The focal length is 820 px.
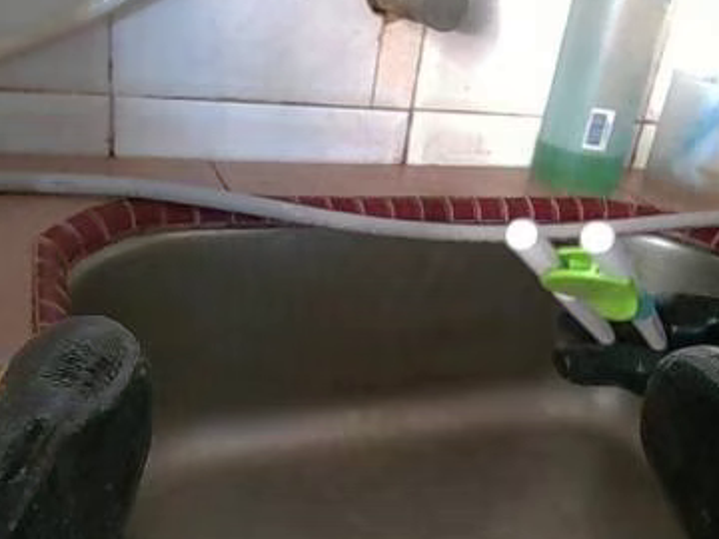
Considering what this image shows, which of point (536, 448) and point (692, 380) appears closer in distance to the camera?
point (692, 380)

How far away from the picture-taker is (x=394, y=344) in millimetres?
498

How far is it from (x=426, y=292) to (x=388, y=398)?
0.077 m

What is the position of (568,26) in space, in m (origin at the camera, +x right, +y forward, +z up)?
(0.133, 0.531, 0.155)

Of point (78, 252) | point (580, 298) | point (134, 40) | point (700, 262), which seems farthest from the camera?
point (700, 262)

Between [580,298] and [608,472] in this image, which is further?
[608,472]

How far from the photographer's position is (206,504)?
0.441 meters

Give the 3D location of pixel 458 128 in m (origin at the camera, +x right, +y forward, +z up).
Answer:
(0.068, 0.567, 0.097)

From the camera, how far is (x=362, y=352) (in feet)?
1.613

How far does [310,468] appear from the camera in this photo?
1.591 ft

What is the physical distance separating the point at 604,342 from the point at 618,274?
0.115 feet

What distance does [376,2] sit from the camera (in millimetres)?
505

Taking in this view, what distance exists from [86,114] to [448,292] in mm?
236

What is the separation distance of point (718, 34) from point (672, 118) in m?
0.085

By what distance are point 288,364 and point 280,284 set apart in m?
0.054

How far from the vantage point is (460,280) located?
49.4 cm

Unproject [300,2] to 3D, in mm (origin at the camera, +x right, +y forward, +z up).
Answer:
(-36, 492, 158)

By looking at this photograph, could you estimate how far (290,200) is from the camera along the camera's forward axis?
18.16 inches

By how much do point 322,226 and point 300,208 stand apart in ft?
0.052

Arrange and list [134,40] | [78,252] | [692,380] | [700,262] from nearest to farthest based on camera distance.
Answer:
1. [692,380]
2. [78,252]
3. [134,40]
4. [700,262]

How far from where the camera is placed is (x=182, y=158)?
49.8cm

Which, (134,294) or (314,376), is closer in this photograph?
(134,294)

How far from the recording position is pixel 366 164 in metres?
0.544
